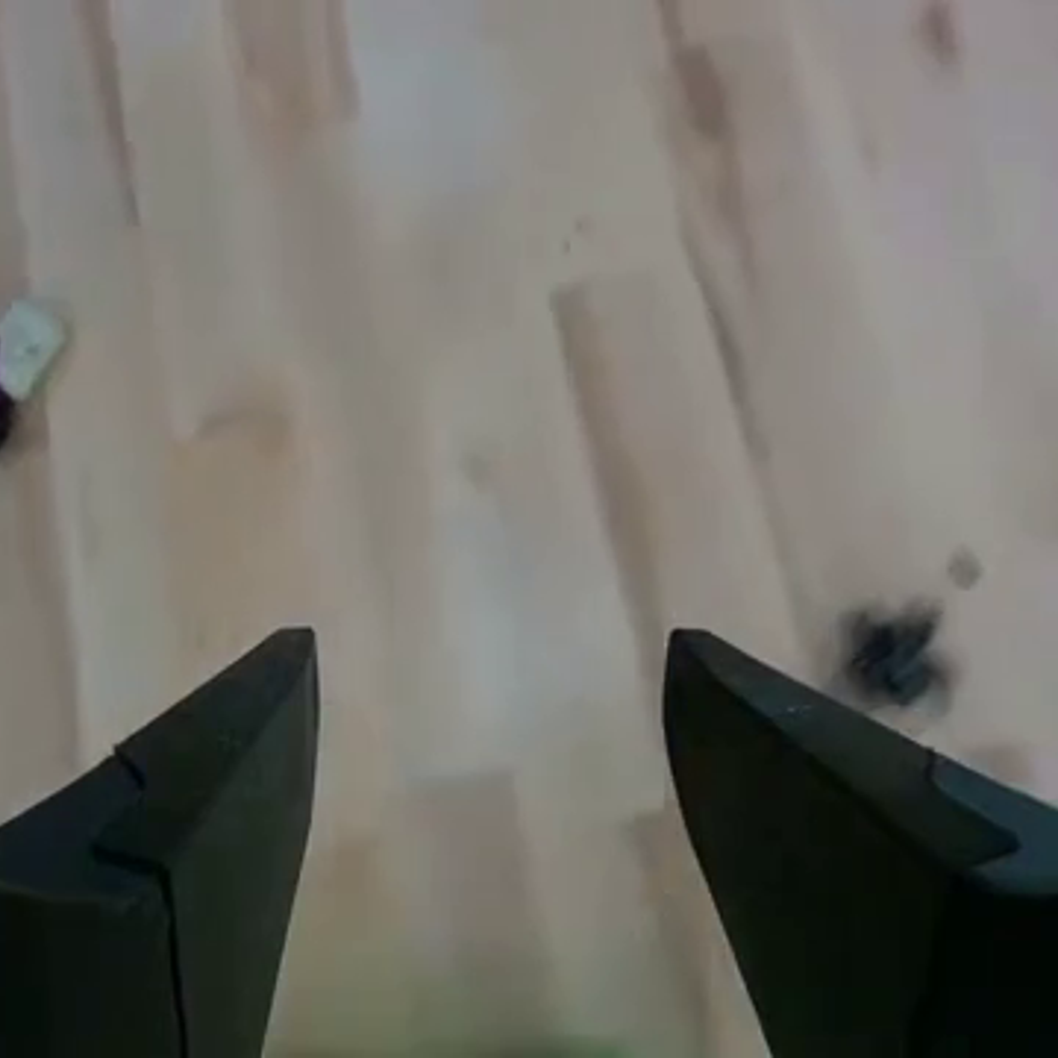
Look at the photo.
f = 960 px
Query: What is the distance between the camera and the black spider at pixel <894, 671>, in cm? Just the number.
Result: 24.8
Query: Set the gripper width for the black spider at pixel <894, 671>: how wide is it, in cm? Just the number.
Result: 2.1
